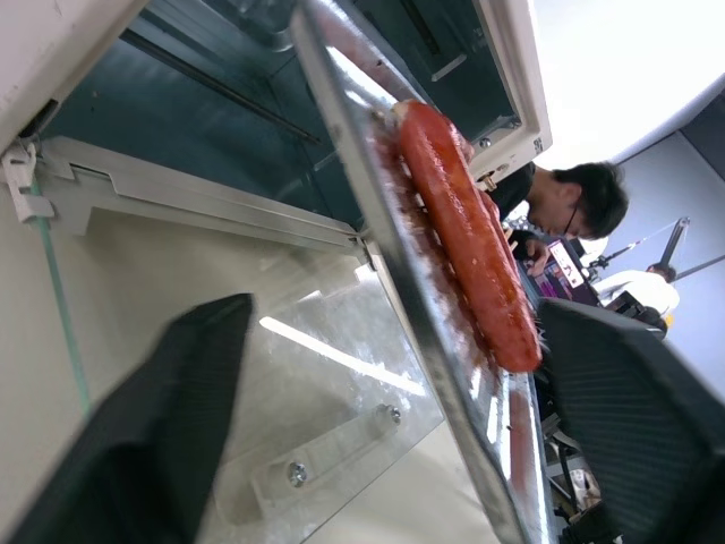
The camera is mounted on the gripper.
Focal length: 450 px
Operator: For this image, determine the depth of the surface at (78, 239).
Robot: Its depth is about 175 mm.
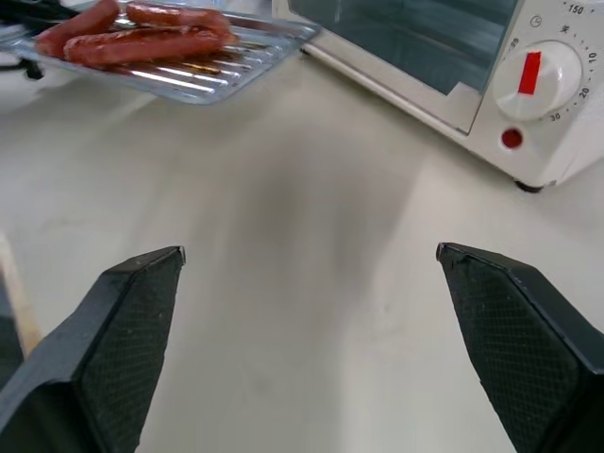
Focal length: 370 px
Operator: For this image, determine the depth of the surface at (414, 75).
Robot: Its depth is about 281 mm.
